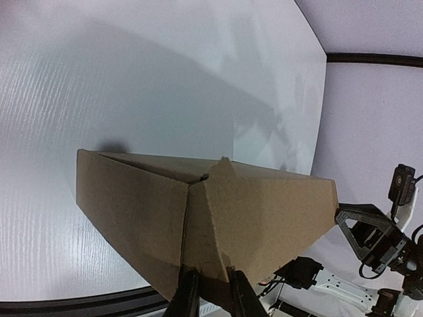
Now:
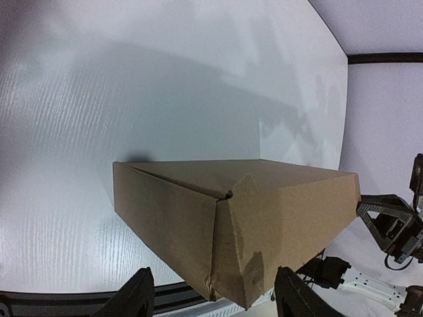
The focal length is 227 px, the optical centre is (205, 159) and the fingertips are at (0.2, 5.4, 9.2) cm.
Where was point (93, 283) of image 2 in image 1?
[55, 289]
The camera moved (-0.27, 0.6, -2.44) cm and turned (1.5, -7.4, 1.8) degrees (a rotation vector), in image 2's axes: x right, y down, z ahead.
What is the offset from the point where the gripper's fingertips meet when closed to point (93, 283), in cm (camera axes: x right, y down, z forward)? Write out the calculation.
Match in image 1: (55, 289)
Lens distortion: too large to triangulate
Estimated depth ≈ 23.9 cm
Right of the camera ≈ -14.5 cm
Down from the camera ≈ 16.1 cm
Offset = (right, down, depth) − fingertips = (-14.5, 16.1, 23.9) − (0.2, 5.4, 9.2) = (-14.7, 10.7, 14.7) cm
If I closed now, would that point be between the fingertips? no
